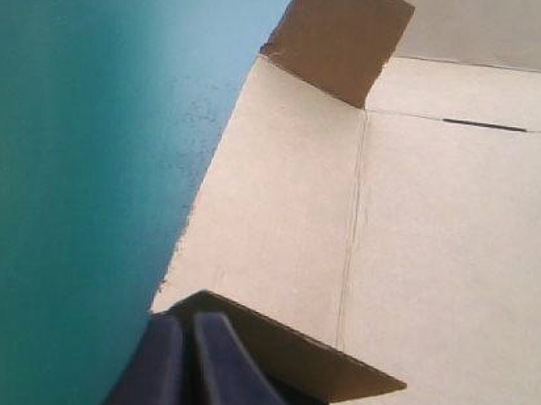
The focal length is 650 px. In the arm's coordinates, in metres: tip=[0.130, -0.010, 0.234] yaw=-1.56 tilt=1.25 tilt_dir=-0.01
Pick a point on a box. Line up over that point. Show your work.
Box: at (420, 228)
Where the gripper would land: below the image
Gap right in the image ≈ 0.161 m
Gap up in the image ≈ 0.235 m
Image right, in the arm's axes = (cos(yaw), sin(yaw)) = (cos(-1.56), sin(-1.56)) = (0.011, -1.000)
Image up, in the arm's axes = (-sin(yaw), cos(yaw)) = (1.000, 0.011)
Move = gap right × image right + gap up × image up = 0.161 × (0.011, -1.000) + 0.235 × (1.000, 0.011) = (0.237, -0.158) m
Target = tip + move = (0.130, -0.010) + (0.237, -0.158) = (0.367, -0.168) m
Length of the move = √(0.237² + (-0.158)²) = 0.285 m
Lined up to begin with (within 0.02 m)? 0.285 ≥ 0.02, so no
